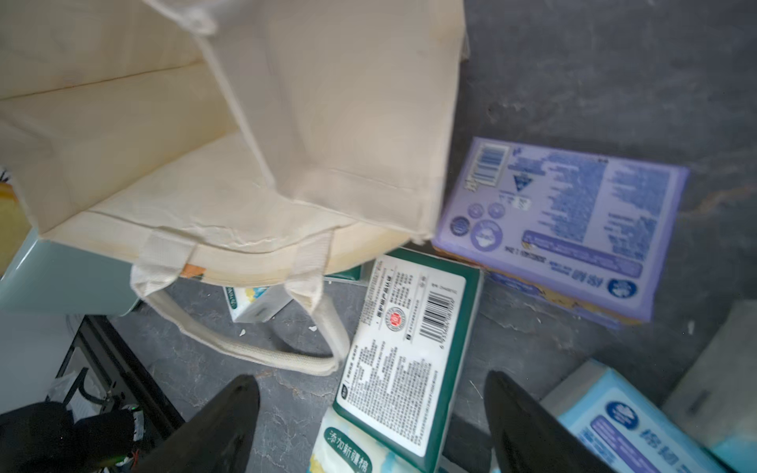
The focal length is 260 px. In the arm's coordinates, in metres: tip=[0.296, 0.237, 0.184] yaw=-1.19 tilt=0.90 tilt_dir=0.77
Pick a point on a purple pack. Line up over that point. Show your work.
Purple pack: pixel (564, 219)
Spot straight below the gripper: (441, 362)
Offset right in the image ≈ 0.092 m
Offset up in the image ≈ 0.086 m
Image right, in the arm's axes = (cos(yaw), sin(yaw)) = (cos(-1.19), sin(-1.19)) = (0.372, -0.928)
Image up, in the arm's axes = (-sin(yaw), cos(yaw)) = (0.928, 0.372)
Move = offset right × image right + offset up × image up = 0.092 × (0.372, -0.928) + 0.086 × (0.928, 0.372) = (0.114, -0.053) m
New position = tip + move = (0.296, 0.237) + (0.114, -0.053) = (0.410, 0.184) m
Distance to move = √(0.114² + (-0.053)²) = 0.126 m
Lined up before moving (within 0.02 m)? 0.126 ≥ 0.02, so no
